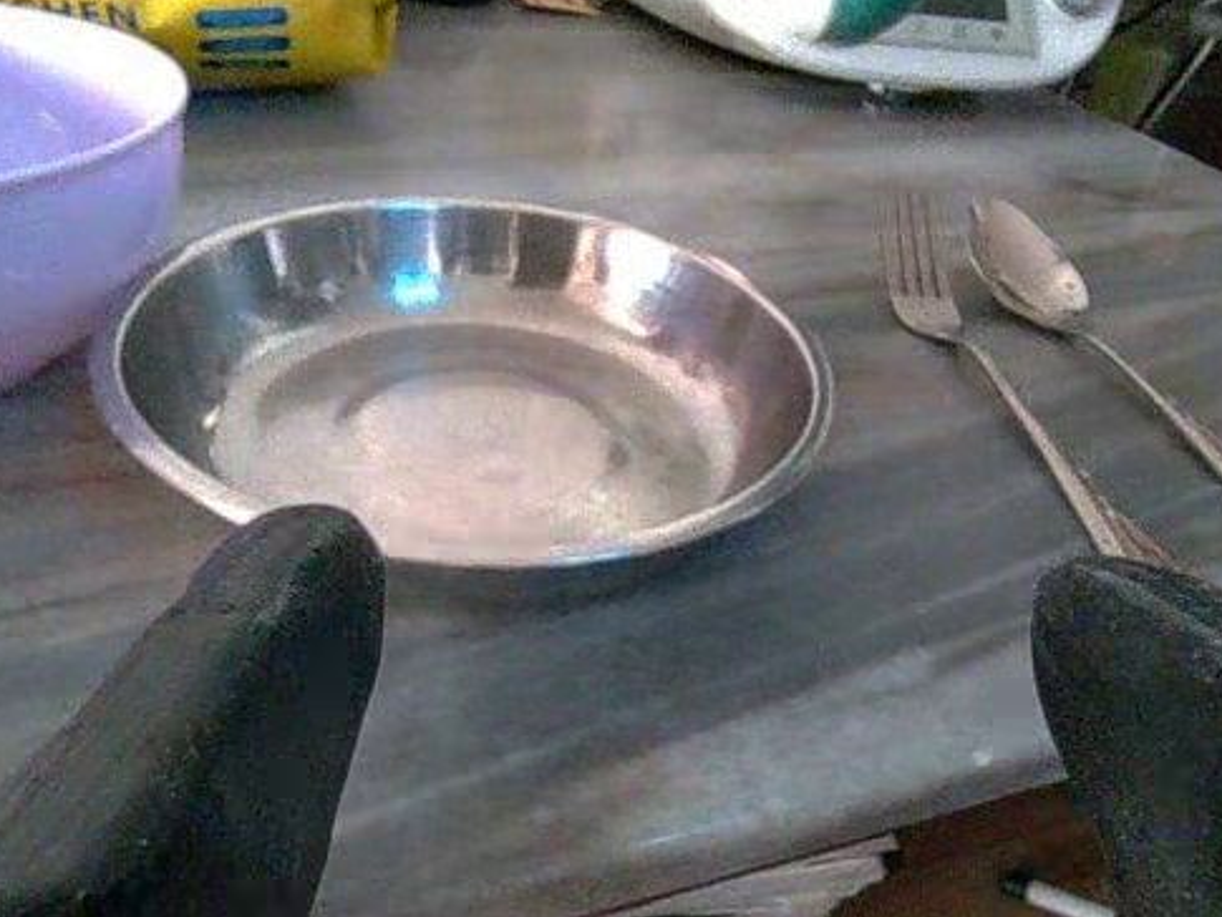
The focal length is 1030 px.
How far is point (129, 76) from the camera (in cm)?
25.2
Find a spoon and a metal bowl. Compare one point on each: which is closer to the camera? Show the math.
Spoon: at (1019, 263), depth ~ 35.1 cm
Metal bowl: at (520, 389), depth ~ 26.0 cm
Depths: 26.0 < 35.1
Closer to the camera: metal bowl
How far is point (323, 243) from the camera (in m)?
0.26
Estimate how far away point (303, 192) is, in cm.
34.6
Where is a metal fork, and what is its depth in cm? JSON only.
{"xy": [913, 245], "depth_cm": 37.8}
